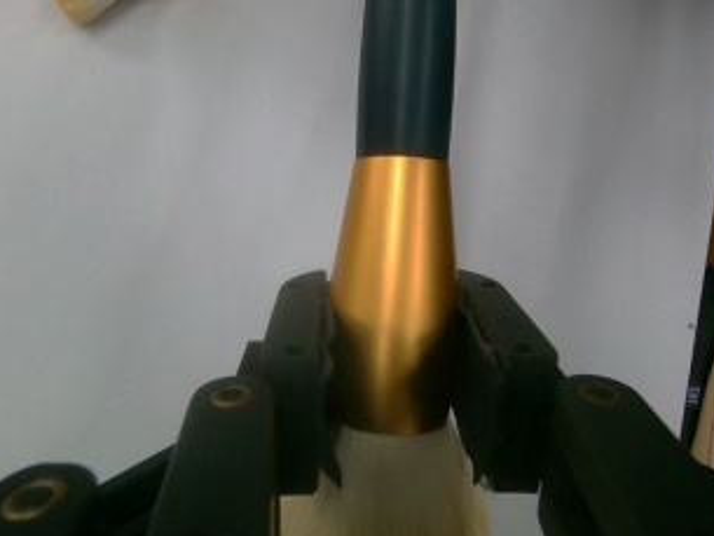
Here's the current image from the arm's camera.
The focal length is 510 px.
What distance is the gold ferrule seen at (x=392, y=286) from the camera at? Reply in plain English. From the viewpoint of this photo, the gold ferrule seen at (x=392, y=286) is 7.4 centimeters away.
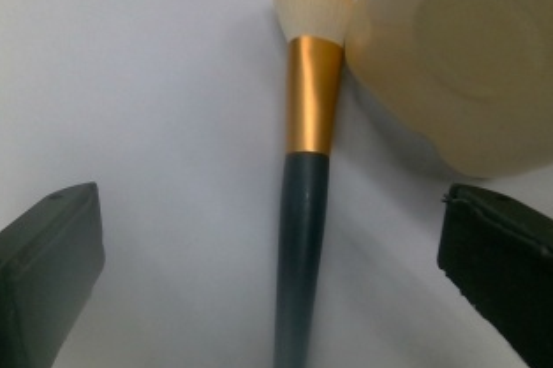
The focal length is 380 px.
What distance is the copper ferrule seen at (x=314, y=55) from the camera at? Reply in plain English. From the viewpoint of this photo, the copper ferrule seen at (x=314, y=55) is 14.7 centimeters away.
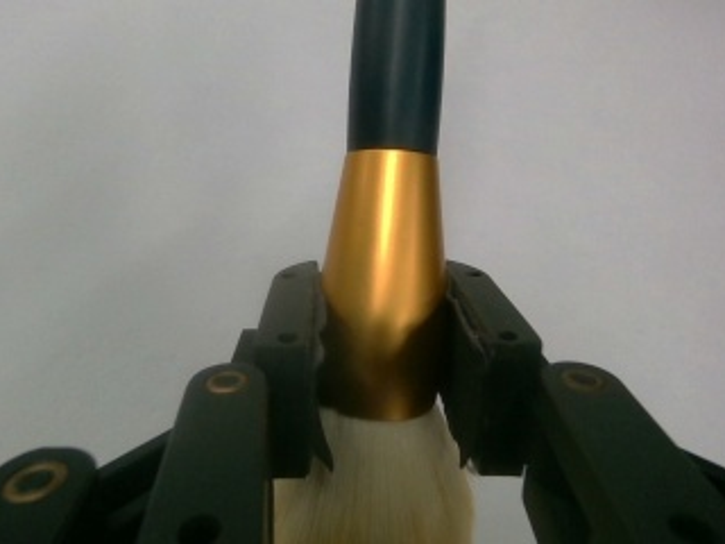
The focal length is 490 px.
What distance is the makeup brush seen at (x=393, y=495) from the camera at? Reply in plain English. From the viewpoint of this photo, the makeup brush seen at (x=393, y=495) is 7.4 centimeters away.
